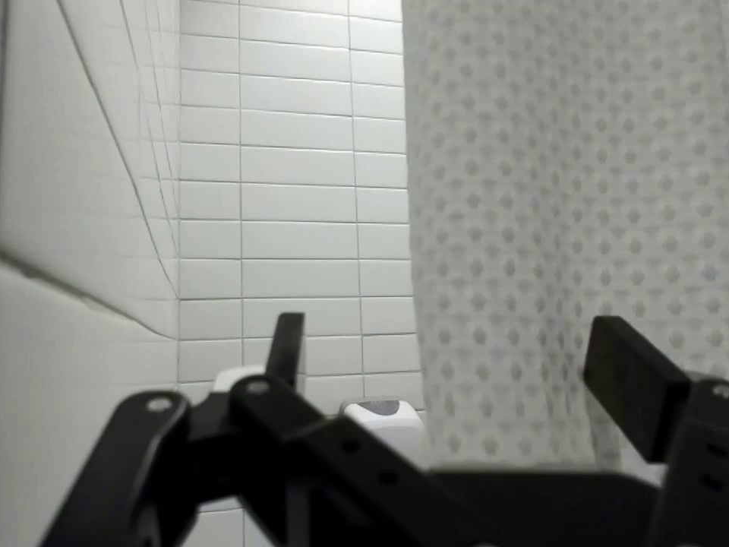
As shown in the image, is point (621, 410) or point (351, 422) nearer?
point (351, 422)

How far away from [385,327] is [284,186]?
365mm

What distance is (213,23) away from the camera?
118.1 centimetres

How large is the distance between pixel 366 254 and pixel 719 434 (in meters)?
1.097

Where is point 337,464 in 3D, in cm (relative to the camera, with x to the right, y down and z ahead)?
(-0.4, 2.9, 8.5)

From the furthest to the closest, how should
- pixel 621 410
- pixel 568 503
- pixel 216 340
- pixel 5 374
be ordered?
pixel 216 340 → pixel 621 410 → pixel 5 374 → pixel 568 503

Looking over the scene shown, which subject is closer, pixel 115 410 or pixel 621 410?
pixel 115 410

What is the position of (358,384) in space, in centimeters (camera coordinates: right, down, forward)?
(-1.2, 22.7, 114.4)

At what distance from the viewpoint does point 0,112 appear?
0.361 ft

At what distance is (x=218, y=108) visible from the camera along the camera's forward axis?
1157 millimetres

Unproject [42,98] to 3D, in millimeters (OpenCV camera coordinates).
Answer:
(-83, -45, 140)

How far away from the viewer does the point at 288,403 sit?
0.109m

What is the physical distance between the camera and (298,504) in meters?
0.096

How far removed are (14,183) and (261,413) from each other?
0.241 feet

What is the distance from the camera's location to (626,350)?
14.3cm

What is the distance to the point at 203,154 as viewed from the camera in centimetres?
113.6

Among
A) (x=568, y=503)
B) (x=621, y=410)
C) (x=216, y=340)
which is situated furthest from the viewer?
(x=216, y=340)

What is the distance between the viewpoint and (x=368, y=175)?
47.98 inches

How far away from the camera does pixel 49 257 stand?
0.150 meters

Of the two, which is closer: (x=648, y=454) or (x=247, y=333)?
(x=648, y=454)

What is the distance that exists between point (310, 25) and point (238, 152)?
340 millimetres

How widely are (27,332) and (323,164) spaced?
1095 mm

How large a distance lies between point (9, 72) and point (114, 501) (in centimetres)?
9.1
